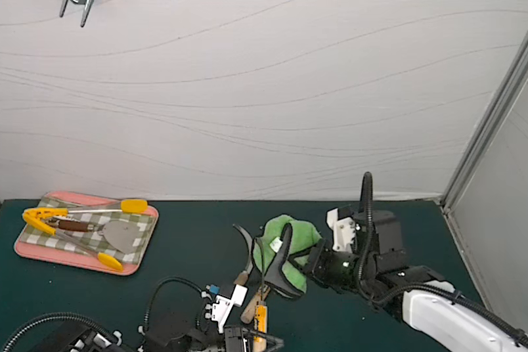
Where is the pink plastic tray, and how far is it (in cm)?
(93, 259), 110.7 cm
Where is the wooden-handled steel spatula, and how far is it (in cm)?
(119, 235), 115.0 cm
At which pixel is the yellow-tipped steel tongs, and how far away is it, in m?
(39, 217), 1.162 m
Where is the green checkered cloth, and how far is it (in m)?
(88, 229), 1.150 m
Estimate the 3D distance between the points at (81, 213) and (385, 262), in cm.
76.6
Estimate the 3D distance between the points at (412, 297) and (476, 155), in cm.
69.4
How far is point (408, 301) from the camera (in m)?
0.63
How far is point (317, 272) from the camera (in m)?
0.79
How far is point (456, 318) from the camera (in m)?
0.57
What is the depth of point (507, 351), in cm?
50.1
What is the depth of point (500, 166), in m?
1.06
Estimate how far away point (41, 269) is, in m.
1.11
